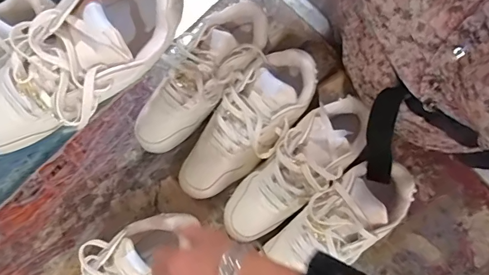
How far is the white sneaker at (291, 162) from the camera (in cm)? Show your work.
Edges: (226, 229), (367, 107)
Physical span across the view ≈ 25.8 cm
Apparent span = √((367 − 226)² + (229 − 107)²) = 186 px
Focal length ≈ 420 px
Distance from the camera = focal length × physical span / apparent span = 420 × 25.8 / 186 = 58.3 cm
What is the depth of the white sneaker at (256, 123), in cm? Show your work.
Edges: (305, 51), (187, 194)
Physical span across the view ≈ 27.0 cm
Apparent span = √((305 − 187)² + (194 − 51)²) = 185 px
Distance from the camera = focal length × physical span / apparent span = 420 × 27.0 / 185 = 61.3 cm
